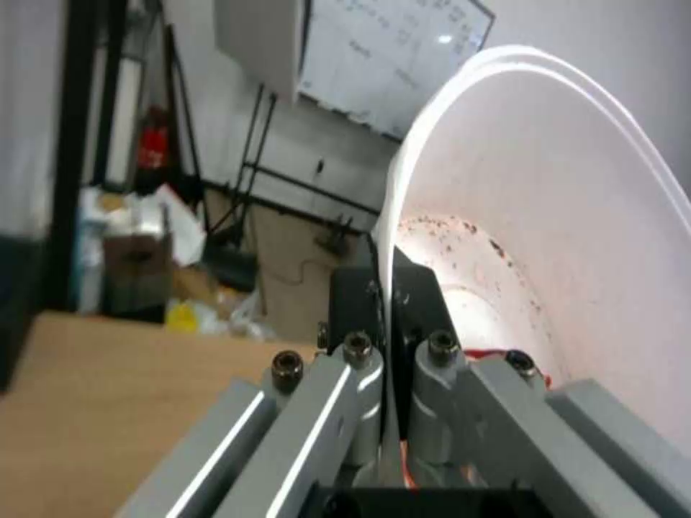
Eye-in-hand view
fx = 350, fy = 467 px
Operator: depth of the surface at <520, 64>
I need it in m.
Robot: Approximately 0.17 m
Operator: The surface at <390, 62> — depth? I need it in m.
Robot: Approximately 2.73 m
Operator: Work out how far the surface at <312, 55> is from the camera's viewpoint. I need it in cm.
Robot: Approximately 249 cm
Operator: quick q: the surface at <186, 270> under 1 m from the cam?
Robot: No
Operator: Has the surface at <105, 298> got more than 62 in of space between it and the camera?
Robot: No
